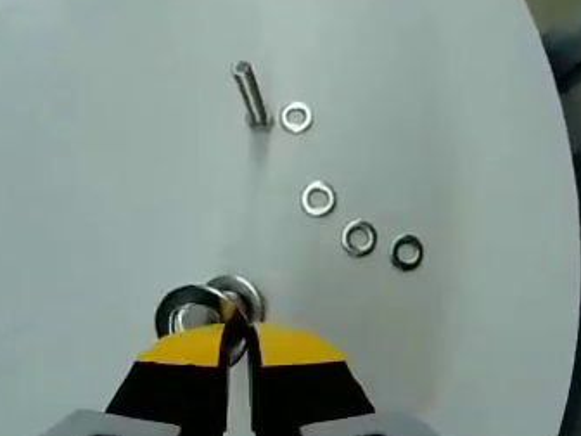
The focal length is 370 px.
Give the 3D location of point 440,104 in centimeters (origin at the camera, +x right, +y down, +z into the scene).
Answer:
(9.7, -6.8, 21.1)

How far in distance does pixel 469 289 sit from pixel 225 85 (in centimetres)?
19.6

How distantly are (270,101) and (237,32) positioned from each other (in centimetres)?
6.1

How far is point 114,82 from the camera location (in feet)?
0.747

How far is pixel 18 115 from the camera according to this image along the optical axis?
23.0cm

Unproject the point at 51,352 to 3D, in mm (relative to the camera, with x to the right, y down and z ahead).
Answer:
(-156, 99, 198)

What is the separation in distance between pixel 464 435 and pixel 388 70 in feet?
0.772

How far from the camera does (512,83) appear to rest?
21.0 cm

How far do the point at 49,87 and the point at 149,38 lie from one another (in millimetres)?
95

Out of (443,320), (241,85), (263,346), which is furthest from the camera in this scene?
(443,320)

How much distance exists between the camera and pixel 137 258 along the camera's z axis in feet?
0.676

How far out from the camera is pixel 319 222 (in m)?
0.204

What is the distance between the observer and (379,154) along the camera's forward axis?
0.683 feet

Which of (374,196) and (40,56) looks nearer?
(374,196)

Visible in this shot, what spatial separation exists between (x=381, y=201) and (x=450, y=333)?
88 mm

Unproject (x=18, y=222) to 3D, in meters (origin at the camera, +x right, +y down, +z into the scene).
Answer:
(-0.197, 0.010, 0.215)

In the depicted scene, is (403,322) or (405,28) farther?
(405,28)

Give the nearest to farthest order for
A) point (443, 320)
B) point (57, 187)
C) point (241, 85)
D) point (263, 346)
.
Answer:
point (263, 346) → point (241, 85) → point (443, 320) → point (57, 187)

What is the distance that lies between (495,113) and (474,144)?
3.0 cm

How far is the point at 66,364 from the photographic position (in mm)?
197

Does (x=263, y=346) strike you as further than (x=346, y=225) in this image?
No

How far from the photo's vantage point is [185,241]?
0.206m

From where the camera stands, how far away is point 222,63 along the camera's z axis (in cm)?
22.4
